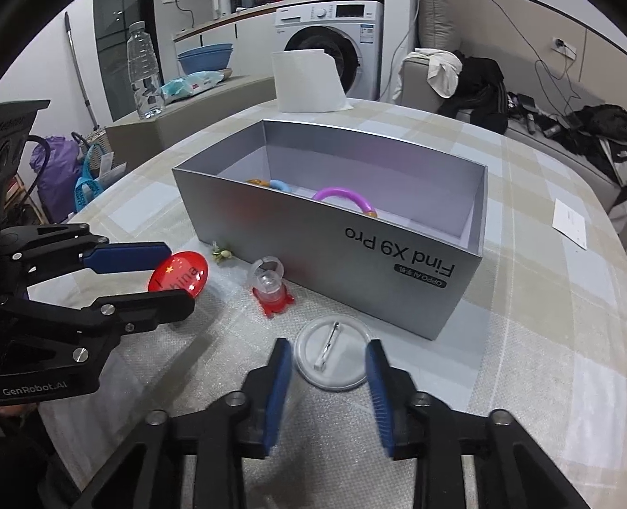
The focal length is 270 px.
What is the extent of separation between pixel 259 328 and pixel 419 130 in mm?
377

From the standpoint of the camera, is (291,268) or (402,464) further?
(291,268)

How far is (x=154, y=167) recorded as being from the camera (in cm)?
32.3

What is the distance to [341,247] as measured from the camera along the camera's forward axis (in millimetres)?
122

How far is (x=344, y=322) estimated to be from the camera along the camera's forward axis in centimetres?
14.4

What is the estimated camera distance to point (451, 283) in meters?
0.101

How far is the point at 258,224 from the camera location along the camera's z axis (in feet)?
0.477

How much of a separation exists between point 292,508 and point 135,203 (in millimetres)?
309

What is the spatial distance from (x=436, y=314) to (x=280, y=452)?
0.096 meters

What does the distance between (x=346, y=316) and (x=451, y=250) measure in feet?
0.240

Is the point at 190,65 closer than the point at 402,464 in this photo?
No

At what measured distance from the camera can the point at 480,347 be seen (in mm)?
125

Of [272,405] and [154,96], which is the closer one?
[272,405]

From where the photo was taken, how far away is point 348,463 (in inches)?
3.58

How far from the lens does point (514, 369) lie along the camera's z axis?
0.112 metres

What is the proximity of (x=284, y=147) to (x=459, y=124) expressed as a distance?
0.388 metres

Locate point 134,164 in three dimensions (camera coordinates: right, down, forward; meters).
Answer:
(-0.422, -0.219, 0.514)

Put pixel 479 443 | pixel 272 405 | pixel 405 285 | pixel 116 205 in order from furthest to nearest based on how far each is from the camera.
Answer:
pixel 116 205 → pixel 405 285 → pixel 272 405 → pixel 479 443

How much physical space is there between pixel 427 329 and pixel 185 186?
6.62 inches

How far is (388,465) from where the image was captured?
88mm

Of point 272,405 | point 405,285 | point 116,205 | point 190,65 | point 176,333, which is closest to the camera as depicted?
point 272,405

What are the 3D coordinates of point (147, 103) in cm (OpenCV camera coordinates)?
(-33.0, -30.3, 40.2)

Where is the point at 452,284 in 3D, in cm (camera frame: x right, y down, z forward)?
(5.7, 1.2, 10.1)
